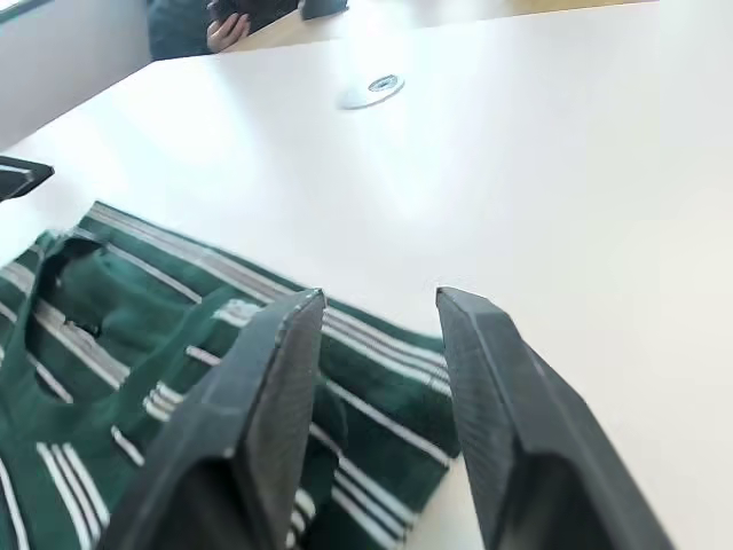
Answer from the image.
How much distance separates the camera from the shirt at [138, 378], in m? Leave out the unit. 0.168
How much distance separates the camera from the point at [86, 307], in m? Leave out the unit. 0.219
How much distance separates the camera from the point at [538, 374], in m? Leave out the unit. 0.061
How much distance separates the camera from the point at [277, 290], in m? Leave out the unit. 0.184
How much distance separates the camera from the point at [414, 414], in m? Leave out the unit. 0.120
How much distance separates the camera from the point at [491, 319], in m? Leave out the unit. 0.072
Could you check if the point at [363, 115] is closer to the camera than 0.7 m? Yes.
